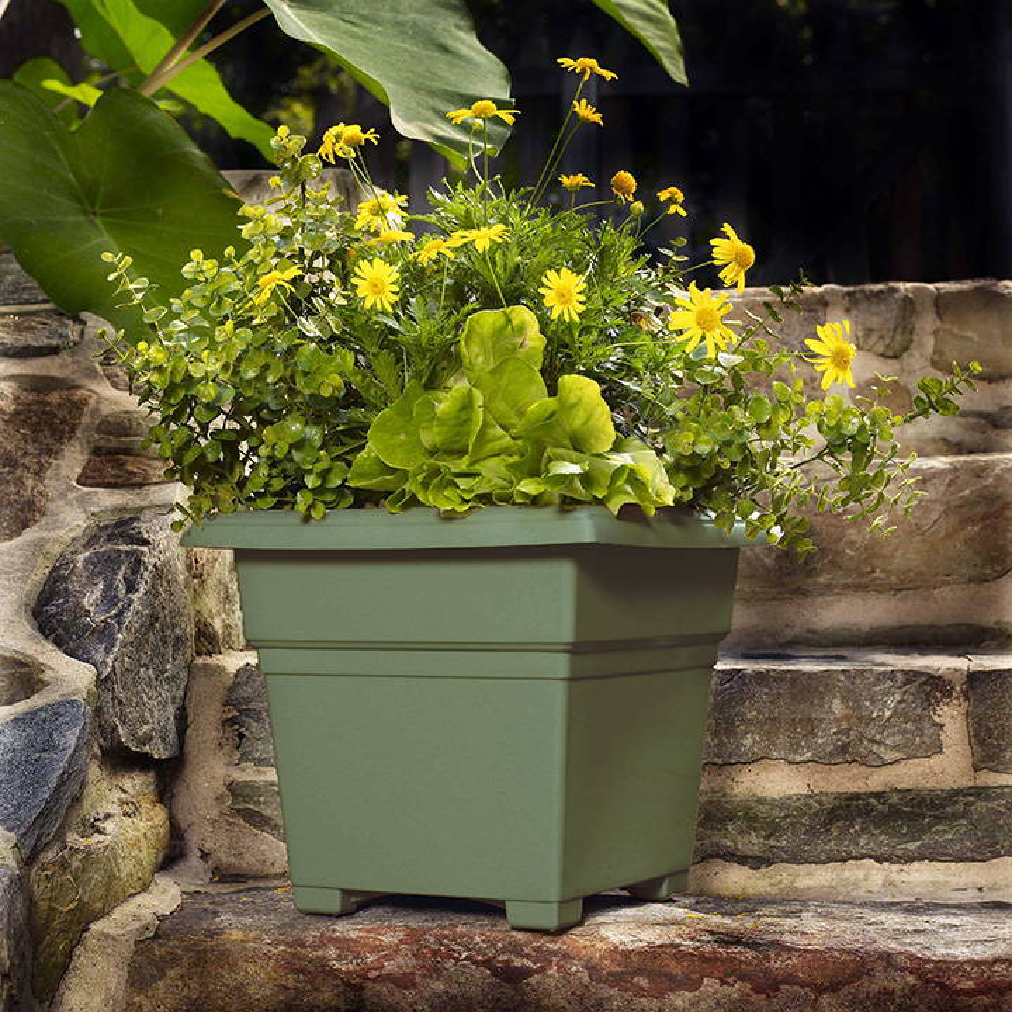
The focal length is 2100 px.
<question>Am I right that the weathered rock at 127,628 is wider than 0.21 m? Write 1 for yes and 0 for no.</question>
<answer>0</answer>
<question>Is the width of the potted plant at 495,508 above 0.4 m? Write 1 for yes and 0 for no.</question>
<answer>1</answer>
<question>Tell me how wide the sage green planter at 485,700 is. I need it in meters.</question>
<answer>The estimated width of the sage green planter at 485,700 is 0.33 m.</answer>
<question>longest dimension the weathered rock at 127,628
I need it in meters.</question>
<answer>The maximum extent of the weathered rock at 127,628 is roughly 0.20 m.</answer>
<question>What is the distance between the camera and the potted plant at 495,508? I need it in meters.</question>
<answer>From the viewpoint of this photo, the potted plant at 495,508 is 1.51 m away.</answer>
